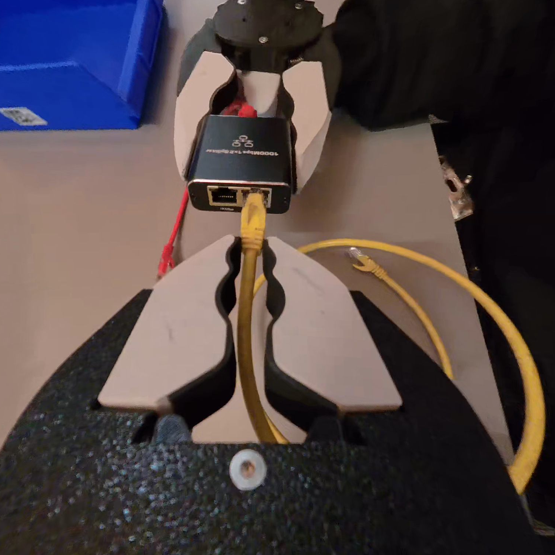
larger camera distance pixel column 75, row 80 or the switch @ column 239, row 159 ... pixel column 75, row 80
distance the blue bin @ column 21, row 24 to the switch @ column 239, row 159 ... 509 mm
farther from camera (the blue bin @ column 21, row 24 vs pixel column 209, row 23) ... the blue bin @ column 21, row 24
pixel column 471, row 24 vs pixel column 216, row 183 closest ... pixel column 216, row 183
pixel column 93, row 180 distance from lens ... 327 mm
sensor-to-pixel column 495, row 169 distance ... 319 mm
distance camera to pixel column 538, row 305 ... 268 mm
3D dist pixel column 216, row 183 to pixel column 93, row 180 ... 270 mm
